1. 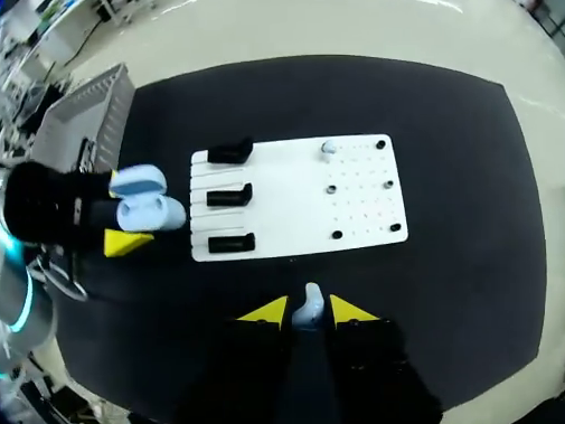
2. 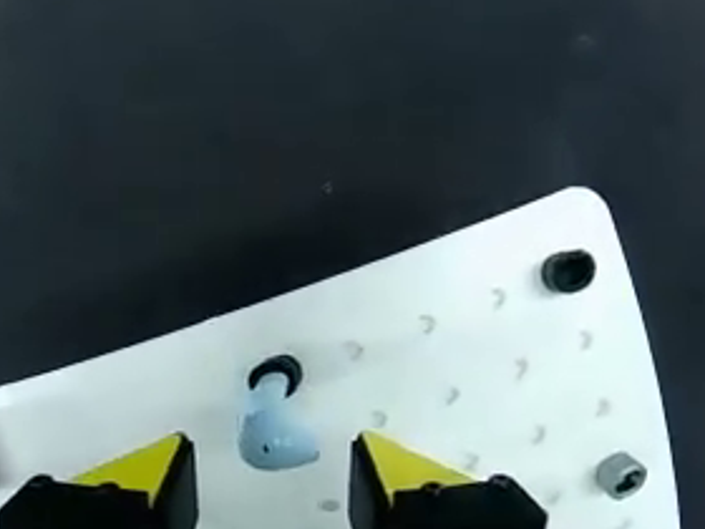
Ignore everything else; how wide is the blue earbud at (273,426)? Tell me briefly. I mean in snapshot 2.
The real width of the blue earbud at (273,426) is roughly 14 mm.

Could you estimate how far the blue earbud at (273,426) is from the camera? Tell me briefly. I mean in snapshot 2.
Along the camera's viewing axis, the blue earbud at (273,426) is 109 mm out.

